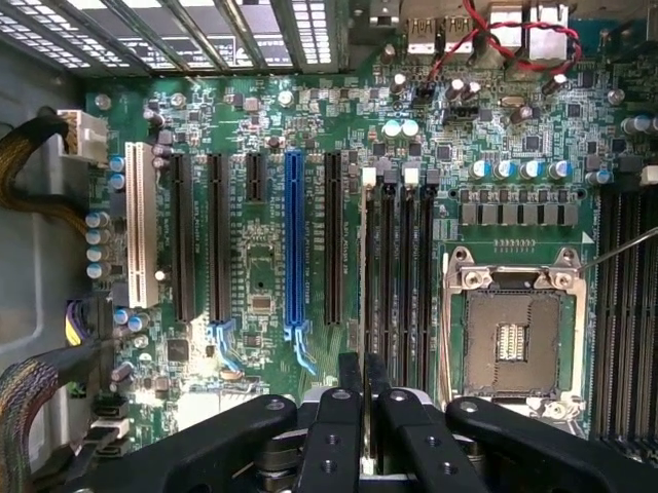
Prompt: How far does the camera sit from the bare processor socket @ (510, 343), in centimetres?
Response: Roughly 21.4 centimetres.

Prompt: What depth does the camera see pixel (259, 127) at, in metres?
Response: Roughly 0.215 metres.

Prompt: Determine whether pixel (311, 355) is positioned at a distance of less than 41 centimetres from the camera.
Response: Yes.

